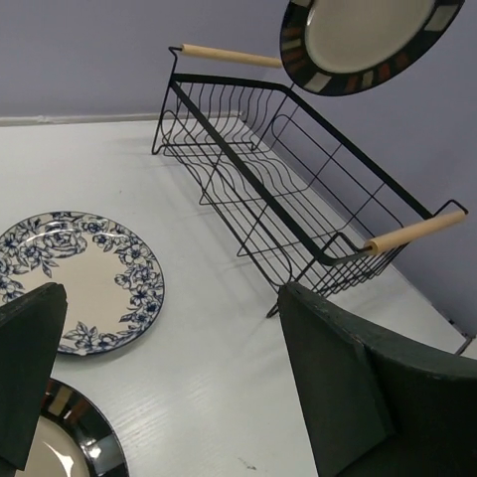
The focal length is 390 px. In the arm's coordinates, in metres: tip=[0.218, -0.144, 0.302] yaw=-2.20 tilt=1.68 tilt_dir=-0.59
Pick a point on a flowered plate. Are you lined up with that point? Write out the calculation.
Flowered plate: pixel (76, 281)
Where the gripper would land if lowered straight down: below the image
Offset right in the image ~ -0.040 m
Offset up in the image ~ 0.220 m
Image right, in the arm's axes = (cos(yaw), sin(yaw)) = (cos(-2.20), sin(-2.20)) = (-0.589, -0.808)
Image up, in the arm's axes = (-sin(yaw), cos(yaw)) = (0.808, -0.589)
Move = offset right * image right + offset up * image up = -0.040 * (-0.589, -0.808) + 0.220 * (0.808, -0.589) = (0.201, -0.097) m
New position = tip + move = (0.218, -0.144) + (0.201, -0.097) = (0.419, -0.241) m
Length of the move = sqrt(0.201**2 + (-0.097)**2) = 0.223 m
Lined up (within 0.02 m)? 0.223 >= 0.02, so no
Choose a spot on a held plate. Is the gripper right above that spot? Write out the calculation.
Held plate: pixel (363, 41)
Where the gripper would land if lowered straight down: below the image
Offset right in the image ~ 0.212 m
Offset up in the image ~ 0.394 m
Image right, in the arm's axes = (cos(yaw), sin(yaw)) = (cos(-2.20), sin(-2.20)) = (-0.589, -0.808)
Image up, in the arm's axes = (-sin(yaw), cos(yaw)) = (0.808, -0.589)
Move = offset right * image right + offset up * image up = 0.212 * (-0.589, -0.808) + 0.394 * (0.808, -0.589) = (0.193, -0.403) m
New position = tip + move = (0.218, -0.144) + (0.193, -0.403) = (0.411, -0.547) m
Length of the move = sqrt(0.193**2 + (-0.403)**2) = 0.447 m
Lined up (within 0.02 m)? 0.447 >= 0.02, so no
